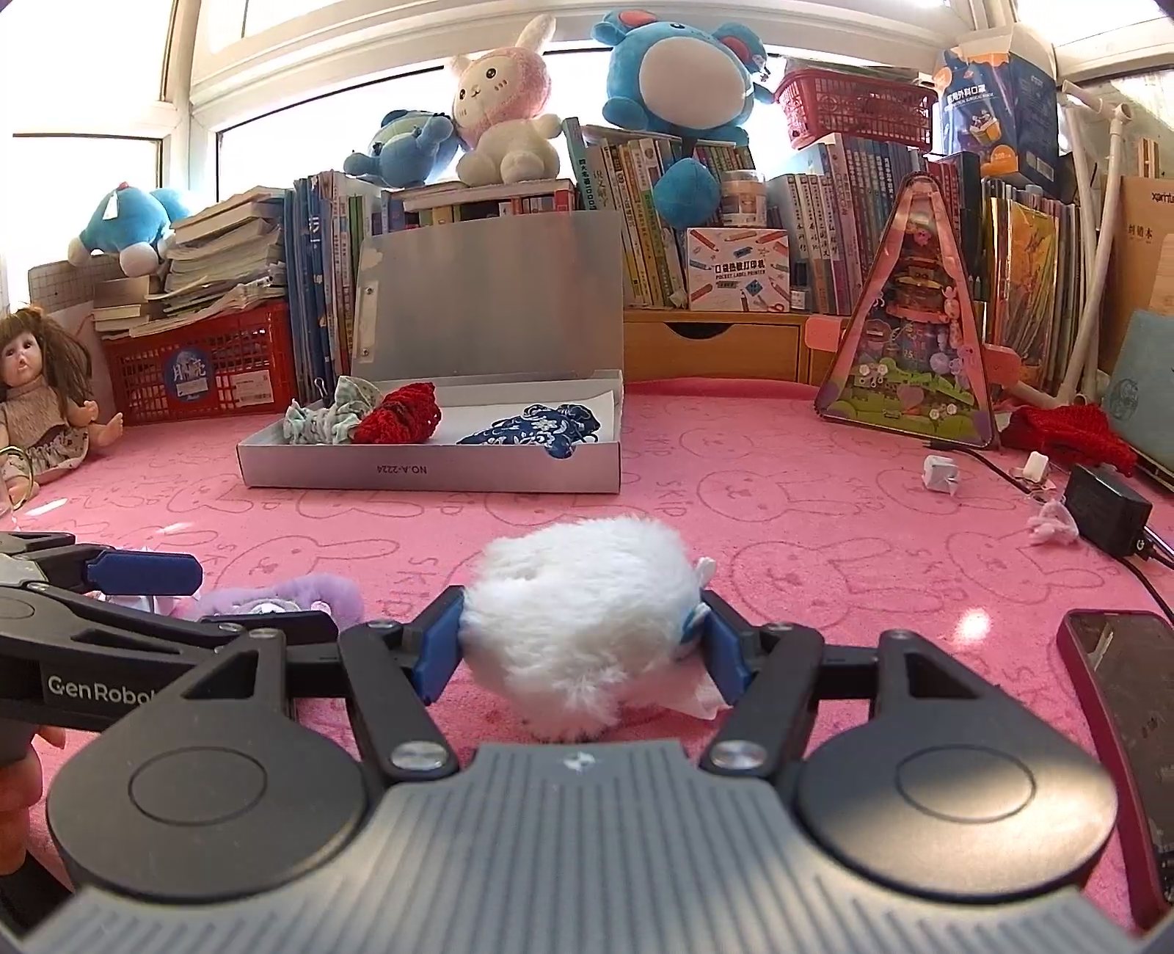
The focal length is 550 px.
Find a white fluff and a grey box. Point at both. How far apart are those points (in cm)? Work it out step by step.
White fluff: pixel (572, 621), depth: about 11.9 cm
Grey box: pixel (507, 310), depth: about 58.5 cm
Offset across the image: about 22.2 cm
Depth offset = 58.5 - 11.9 = 46.6 cm
Distance = sqrt(offset across the image^2 + depth offset^2) = sqrt(22.2^2 + 46.6^2) = 51.6 cm
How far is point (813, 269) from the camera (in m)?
0.564
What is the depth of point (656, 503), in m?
0.340
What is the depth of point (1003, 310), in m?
0.501
